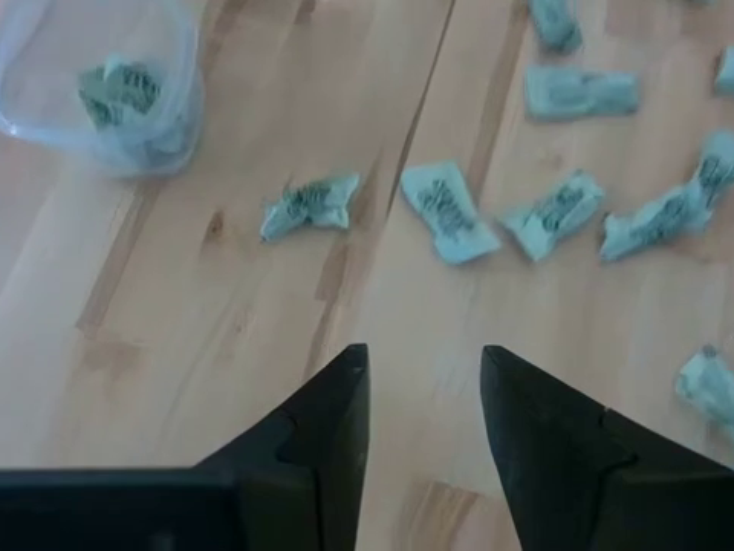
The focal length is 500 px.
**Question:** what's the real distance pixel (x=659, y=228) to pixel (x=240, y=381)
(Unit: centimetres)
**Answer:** 22 centimetres

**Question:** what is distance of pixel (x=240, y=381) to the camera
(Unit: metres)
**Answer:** 0.24 metres

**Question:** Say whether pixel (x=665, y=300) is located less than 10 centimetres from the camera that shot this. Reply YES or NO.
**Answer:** NO

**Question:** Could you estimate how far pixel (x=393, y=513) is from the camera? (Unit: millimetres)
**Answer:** 220 millimetres

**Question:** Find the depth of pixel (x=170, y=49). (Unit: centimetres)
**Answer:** 29 centimetres

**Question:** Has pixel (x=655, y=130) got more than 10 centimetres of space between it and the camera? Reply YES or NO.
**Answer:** YES

